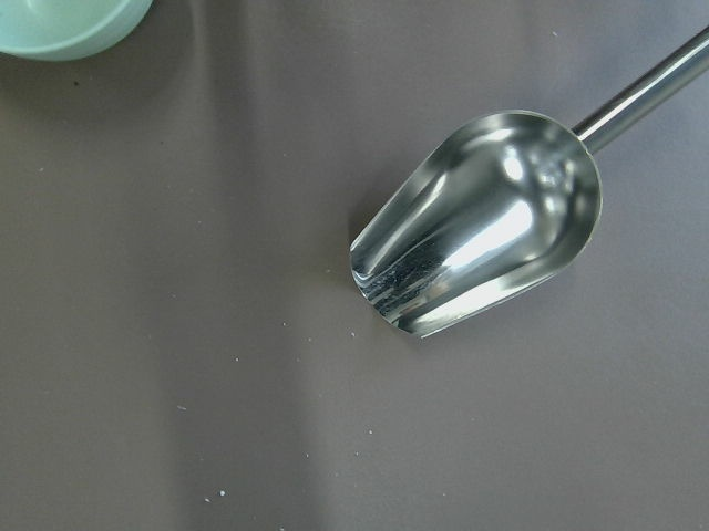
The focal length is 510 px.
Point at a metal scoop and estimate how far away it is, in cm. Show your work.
Position in the image: (476, 221)
Edge pixels: (510, 111), (580, 251)
Size in the image = √((580 − 510)² + (251 − 111)²) = 157 px
Physical size ≈ 8.7 cm
Depth = focal length × physical size ÷ size in the image = 510 × 8.7 ÷ 157 = 28.3 cm
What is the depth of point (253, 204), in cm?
32.3
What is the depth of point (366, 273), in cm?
31.5
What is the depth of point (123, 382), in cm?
32.6
